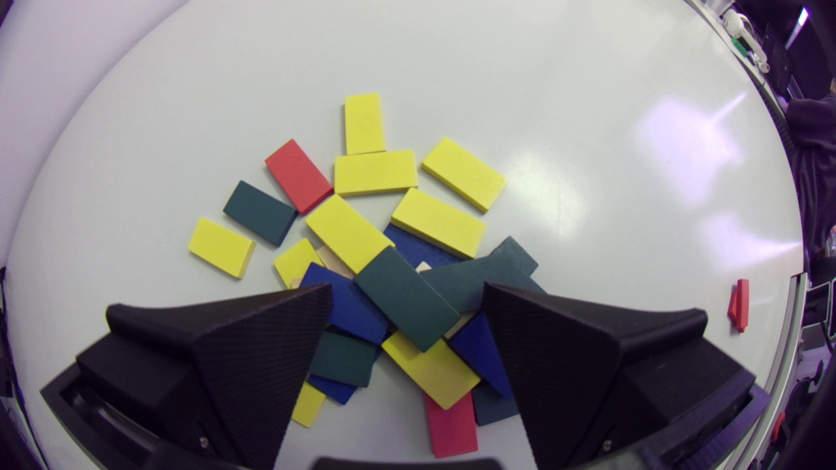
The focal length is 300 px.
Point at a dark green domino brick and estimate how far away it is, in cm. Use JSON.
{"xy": [410, 302], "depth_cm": 11.3}
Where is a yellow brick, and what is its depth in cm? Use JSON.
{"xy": [219, 245], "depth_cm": 13.7}
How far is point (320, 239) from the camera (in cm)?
13.7
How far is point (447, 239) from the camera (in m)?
0.132
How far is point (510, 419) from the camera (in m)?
0.113
